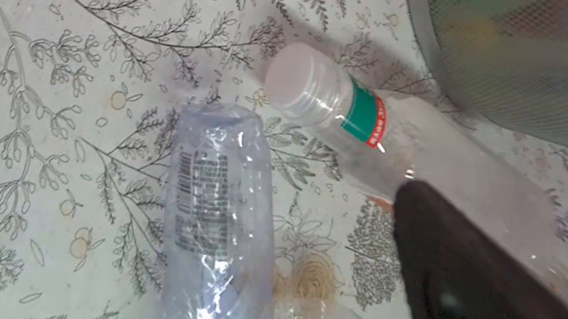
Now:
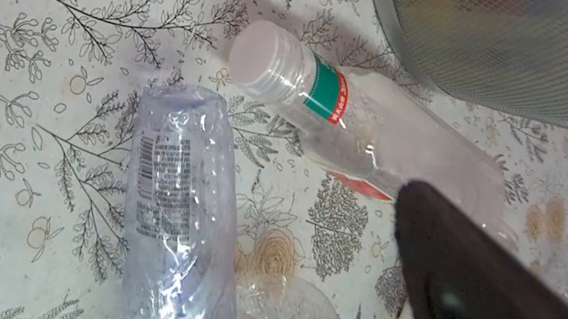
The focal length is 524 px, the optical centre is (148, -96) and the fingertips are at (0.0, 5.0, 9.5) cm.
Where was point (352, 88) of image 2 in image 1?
[390, 112]
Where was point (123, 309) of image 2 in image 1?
out of view
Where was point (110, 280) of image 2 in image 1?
[149, 294]
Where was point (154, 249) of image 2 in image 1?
[192, 264]
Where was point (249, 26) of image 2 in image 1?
[285, 48]
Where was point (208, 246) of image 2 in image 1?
[246, 264]
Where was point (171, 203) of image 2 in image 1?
[209, 218]
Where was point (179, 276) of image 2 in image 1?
[217, 291]
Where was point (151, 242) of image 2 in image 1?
[189, 257]
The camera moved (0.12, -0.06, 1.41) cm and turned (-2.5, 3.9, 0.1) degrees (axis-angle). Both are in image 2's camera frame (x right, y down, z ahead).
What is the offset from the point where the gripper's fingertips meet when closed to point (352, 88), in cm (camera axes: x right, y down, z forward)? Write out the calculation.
In image 1: (390, 112)
Lens distortion: small
Corrected for the turn = (390, 112) rotated by (2.5, -3.9, -0.1) degrees = (345, 80)
Disparity in y = 80 - 88 = -8 px, too small to triangulate
Depth ≈ 30.1 cm
Right of the camera ≈ 11.7 cm
Down from the camera ≈ 9.9 cm
From the fingertips = (right, down, depth) - fingertips = (11.7, 9.9, 30.1) - (0.0, 5.0, 9.5) = (11.7, 4.9, 20.6) cm
Between the fingers? no
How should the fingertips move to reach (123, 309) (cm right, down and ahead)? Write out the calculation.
In image 1: out of view, so can't triangulate
Depth ≈ 26.5 cm
Right of the camera ≈ -1.2 cm
Down from the camera ≈ 19.1 cm
From the fingertips = (right, down, depth) - fingertips = (-1.2, 19.1, 26.5) - (0.0, 5.0, 9.5) = (-1.2, 14.1, 17.0) cm
Between the fingers? no
